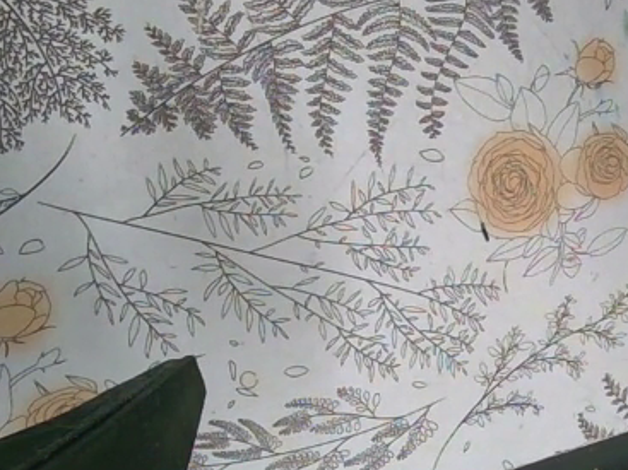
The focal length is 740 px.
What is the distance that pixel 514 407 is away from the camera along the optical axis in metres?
0.280

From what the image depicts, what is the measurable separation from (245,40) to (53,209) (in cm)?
7.8

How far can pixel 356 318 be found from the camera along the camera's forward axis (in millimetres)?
261

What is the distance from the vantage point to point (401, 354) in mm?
266

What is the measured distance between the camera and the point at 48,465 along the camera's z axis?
9.4cm

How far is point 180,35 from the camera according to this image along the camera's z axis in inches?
9.40

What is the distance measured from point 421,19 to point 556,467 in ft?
0.615

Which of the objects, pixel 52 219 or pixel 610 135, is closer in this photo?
pixel 52 219

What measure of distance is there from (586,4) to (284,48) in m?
0.118

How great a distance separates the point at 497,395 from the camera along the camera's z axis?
278 mm

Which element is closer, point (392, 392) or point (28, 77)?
point (28, 77)

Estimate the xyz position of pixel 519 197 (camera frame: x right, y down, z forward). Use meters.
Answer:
(0.078, -0.014, 0.272)

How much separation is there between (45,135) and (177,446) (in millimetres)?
128

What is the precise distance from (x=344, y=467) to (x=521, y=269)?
0.100 metres

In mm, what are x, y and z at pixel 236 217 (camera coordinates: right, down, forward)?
(-24, -5, 248)

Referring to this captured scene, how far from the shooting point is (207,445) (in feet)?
0.825

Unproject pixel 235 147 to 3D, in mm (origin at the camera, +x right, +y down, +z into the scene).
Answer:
(-24, -28, 245)

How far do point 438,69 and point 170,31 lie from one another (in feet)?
0.296

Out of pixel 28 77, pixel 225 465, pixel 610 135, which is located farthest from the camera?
pixel 610 135

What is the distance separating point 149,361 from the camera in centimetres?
24.5

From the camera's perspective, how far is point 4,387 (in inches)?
9.24

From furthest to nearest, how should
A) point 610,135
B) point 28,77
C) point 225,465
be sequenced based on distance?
point 610,135 → point 225,465 → point 28,77
